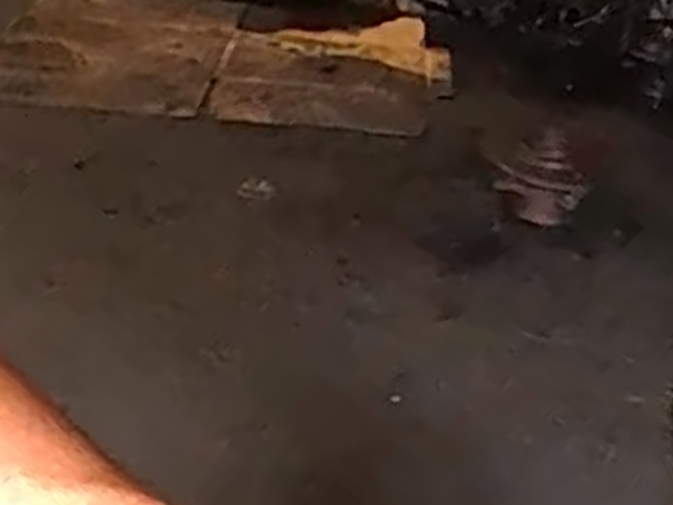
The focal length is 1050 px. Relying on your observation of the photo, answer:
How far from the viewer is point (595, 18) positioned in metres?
1.76

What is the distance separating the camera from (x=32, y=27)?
1620 millimetres

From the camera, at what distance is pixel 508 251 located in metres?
1.12

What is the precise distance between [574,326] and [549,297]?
2.32 inches

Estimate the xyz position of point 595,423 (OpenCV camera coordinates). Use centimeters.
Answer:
(21.8, 14.4, 86.0)

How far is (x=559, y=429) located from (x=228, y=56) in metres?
0.90

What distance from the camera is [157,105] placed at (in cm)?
141.5

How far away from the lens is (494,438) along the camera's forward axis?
867mm

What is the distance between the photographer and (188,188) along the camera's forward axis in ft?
4.09

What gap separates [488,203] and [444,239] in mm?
87

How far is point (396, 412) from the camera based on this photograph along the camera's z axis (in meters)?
0.89

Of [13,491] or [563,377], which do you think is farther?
[563,377]

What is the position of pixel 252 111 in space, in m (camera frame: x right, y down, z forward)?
(-0.107, -0.180, 1.375)

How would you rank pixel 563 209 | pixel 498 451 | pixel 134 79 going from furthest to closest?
pixel 134 79
pixel 563 209
pixel 498 451

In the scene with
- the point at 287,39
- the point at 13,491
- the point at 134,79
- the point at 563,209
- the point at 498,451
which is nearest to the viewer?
the point at 13,491

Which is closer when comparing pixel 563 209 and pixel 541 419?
pixel 541 419

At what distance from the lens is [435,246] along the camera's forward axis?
1.11 m

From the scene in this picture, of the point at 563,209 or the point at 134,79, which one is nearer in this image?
the point at 563,209

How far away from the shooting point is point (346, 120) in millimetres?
1388

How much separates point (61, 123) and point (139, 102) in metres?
0.10

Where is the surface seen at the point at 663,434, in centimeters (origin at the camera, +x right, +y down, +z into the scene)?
(27.3, 15.1, 84.7)

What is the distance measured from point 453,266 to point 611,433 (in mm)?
283

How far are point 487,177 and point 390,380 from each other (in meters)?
0.36
